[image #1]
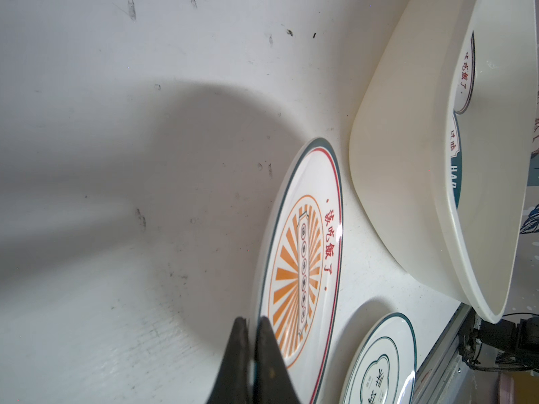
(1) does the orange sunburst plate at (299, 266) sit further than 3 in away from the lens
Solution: yes
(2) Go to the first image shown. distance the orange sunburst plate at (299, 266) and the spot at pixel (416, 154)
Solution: 4.5 in
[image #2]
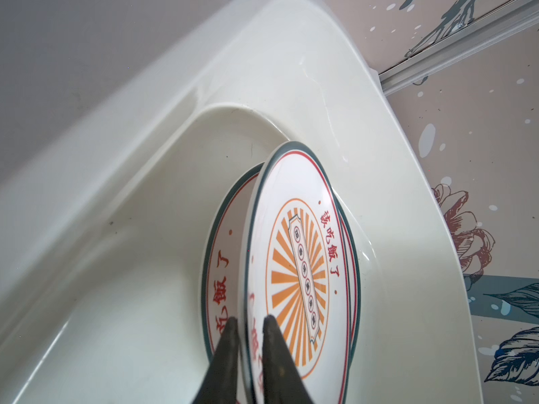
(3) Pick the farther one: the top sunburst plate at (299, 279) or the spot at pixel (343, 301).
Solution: the spot at pixel (343, 301)
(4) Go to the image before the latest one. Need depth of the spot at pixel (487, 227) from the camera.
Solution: 14.9 in
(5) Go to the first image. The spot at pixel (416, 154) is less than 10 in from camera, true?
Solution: yes
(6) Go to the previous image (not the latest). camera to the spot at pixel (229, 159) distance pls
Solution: 6.1 in
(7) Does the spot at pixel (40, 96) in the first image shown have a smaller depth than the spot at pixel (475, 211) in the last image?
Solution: yes
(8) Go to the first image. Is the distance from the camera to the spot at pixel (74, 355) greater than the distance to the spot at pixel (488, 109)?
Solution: no
